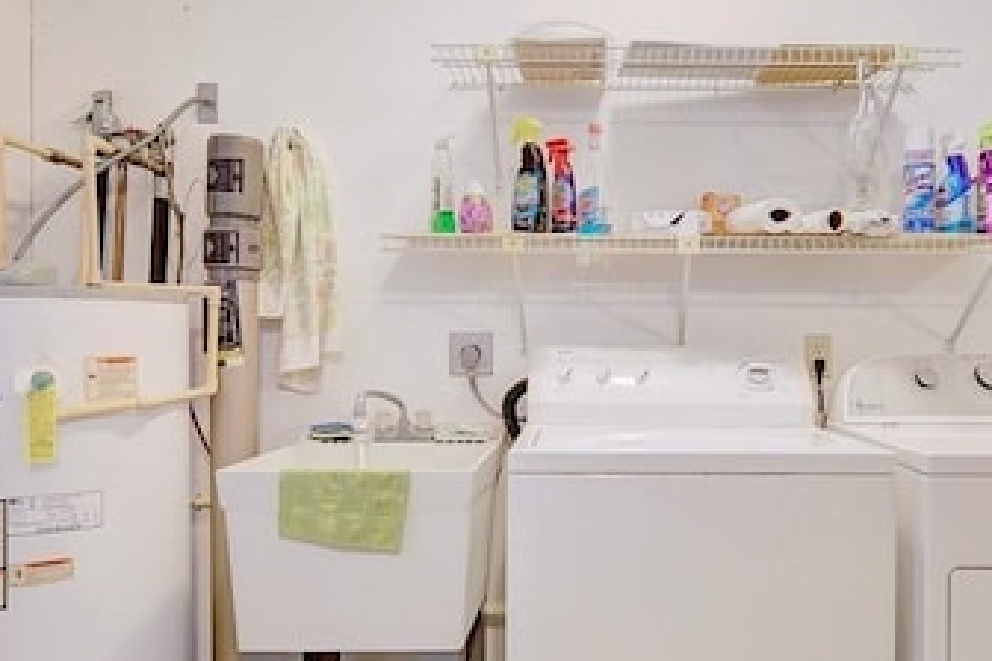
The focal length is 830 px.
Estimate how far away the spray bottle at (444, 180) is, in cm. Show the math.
Edge pixels: (443, 138), (443, 234)
Real size ≈ 22.1 cm
Apparent size = 234 - 138 = 96 px
Depth = focal length × real size / apparent size = 830 × 22.1 / 96 = 191.1 cm
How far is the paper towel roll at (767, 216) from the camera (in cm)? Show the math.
Edge pixels: (726, 216), (800, 216)
Real size ≈ 15.8 cm
Apparent size = 800 - 726 = 74 px
Depth = focal length × real size / apparent size = 830 × 15.8 / 74 = 177.2 cm
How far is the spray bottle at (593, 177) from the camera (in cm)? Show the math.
Edge pixels: (592, 119), (592, 235)
Real size ≈ 26.7 cm
Apparent size = 235 - 119 = 116 px
Depth = focal length × real size / apparent size = 830 × 26.7 / 116 = 191.0 cm
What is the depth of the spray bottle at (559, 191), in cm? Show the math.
Edge pixels: (560, 137), (564, 233)
Real size ≈ 21.2 cm
Apparent size = √((564 - 560)² + (233 - 137)²) = 96 px
Depth = focal length × real size / apparent size = 830 × 21.2 / 96 = 183.3 cm
